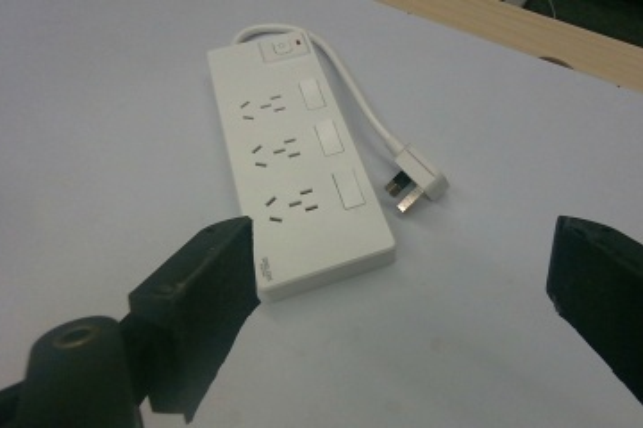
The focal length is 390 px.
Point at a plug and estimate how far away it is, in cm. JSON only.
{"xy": [413, 179], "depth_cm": 25.1}
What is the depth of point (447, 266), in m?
0.254
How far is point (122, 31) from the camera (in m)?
0.365
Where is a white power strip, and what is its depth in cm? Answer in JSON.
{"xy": [295, 161], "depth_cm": 26.4}
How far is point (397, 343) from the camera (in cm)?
23.1
